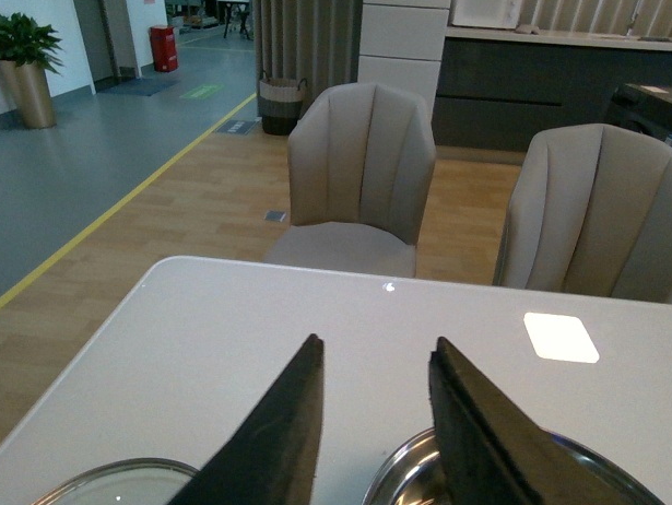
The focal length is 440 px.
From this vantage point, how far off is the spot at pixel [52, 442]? About 0.47 meters.
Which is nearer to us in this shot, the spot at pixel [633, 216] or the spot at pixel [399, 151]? The spot at pixel [633, 216].
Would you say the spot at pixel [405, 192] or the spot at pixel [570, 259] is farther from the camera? The spot at pixel [405, 192].
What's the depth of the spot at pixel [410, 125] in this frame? About 1.31 meters.
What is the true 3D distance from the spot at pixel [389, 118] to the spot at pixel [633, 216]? About 0.71 meters.
